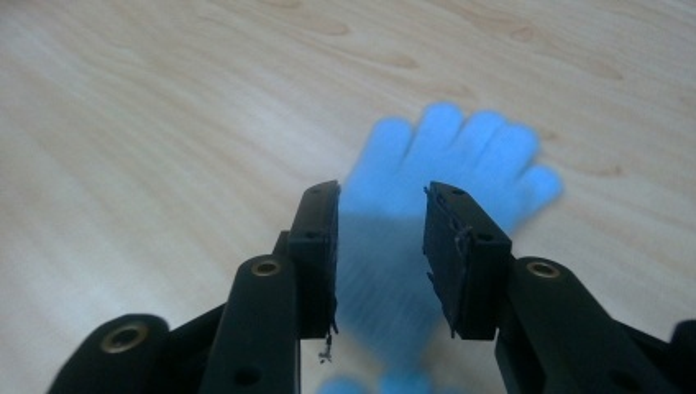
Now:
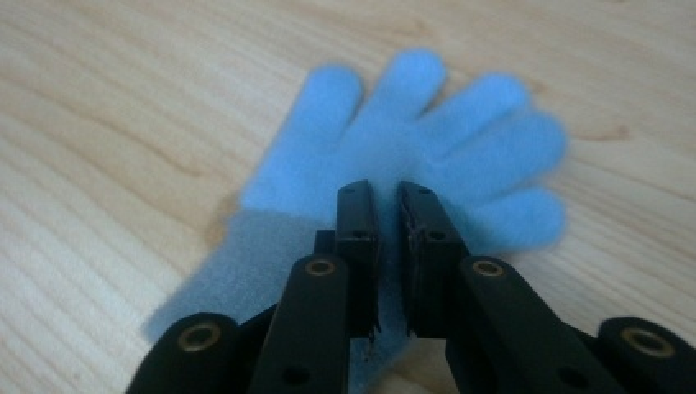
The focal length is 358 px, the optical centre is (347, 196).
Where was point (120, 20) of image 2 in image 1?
[257, 77]
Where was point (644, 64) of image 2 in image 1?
[636, 124]
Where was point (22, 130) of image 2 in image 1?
[191, 144]
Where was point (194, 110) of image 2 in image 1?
[304, 137]
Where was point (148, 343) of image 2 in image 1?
hidden
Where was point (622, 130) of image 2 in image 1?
[618, 169]
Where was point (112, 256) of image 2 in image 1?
[244, 228]
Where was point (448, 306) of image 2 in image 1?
on the gripper
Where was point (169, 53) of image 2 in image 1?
[289, 99]
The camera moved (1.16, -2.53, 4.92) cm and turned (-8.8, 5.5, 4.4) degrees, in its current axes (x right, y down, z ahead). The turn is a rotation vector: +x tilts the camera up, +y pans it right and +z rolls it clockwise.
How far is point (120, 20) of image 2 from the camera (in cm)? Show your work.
Same point in image 1: (257, 77)
Lens distortion: small
Corrected for the turn = (257, 77) rotated by (8.8, -5.5, -4.4) degrees = (200, 17)
Disparity in x = 200 - 120 = 80 px
Pixels from centre = 200 - 347 = -147 px
Depth = (focal length * move right - pixels from centre * move ahead) / disparity = (358 * 1.16 - (-147) * 4.92) / 80 = (415.28 - (-723.24)) / 80 = 1138.52 / 80 = 14.2 cm
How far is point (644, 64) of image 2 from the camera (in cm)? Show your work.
Same point in image 1: (636, 124)
Lens distortion: small
Corrected for the turn = (636, 124) rotated by (8.8, -5.5, -4.4) degrees = (587, 51)
Disparity in x = 587 - 644 = -57 px
Pixels from centre = 587 - 347 = 240 px
Depth = (focal length * move right - pixels from centre * move ahead) / disparity = (358 * 1.16 - 240 * 4.92) / (-57) = (415.28 - 1180.8) / (-57) = -765.52 / (-57) = 13.4 cm
